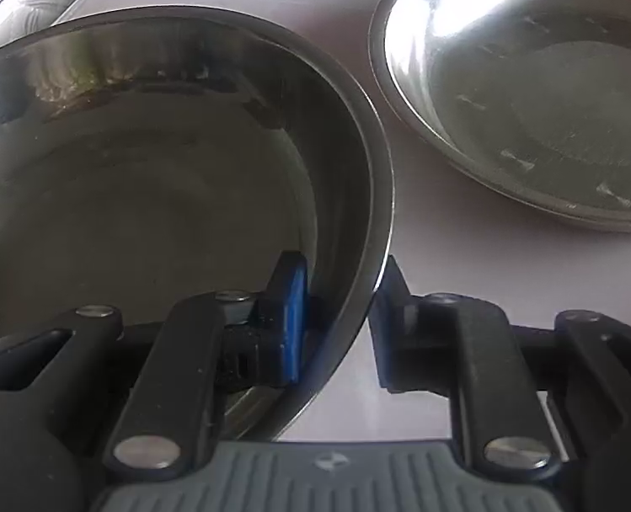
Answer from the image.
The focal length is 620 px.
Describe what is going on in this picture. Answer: A black gripper has its two fingers on either side of the rim of a metal bowl on the left. Another shiny metal dish sits at the upper right, and both rest on a pale, smooth surface.
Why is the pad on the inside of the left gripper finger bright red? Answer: The pad on the inside of the left gripper finger is blue, not red.
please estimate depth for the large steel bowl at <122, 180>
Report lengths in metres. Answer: 0.201 m
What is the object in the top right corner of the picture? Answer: A shiny metal dish
